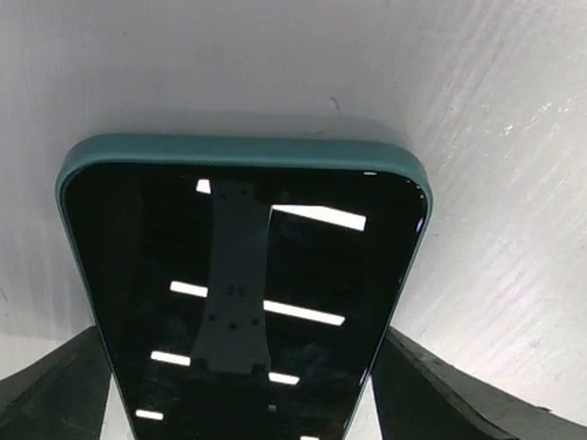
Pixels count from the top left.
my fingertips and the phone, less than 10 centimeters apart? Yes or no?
yes
